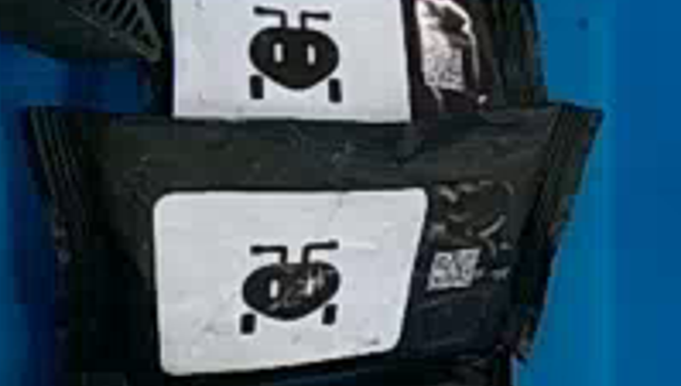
depth reading for pixel (x=347, y=5): 21.0cm
distance from pixel (x=258, y=309) to pixel (x=545, y=329): 11.4cm
pixel (x=545, y=329) depth from viewpoint: 25.3cm
range to pixel (x=669, y=370): 24.1cm
lens-to-pixel (x=258, y=309) distance: 18.9cm
farthest of pixel (x=432, y=93) and pixel (x=600, y=271): Pixel (x=600, y=271)
pixel (x=627, y=374) range from camera: 25.5cm
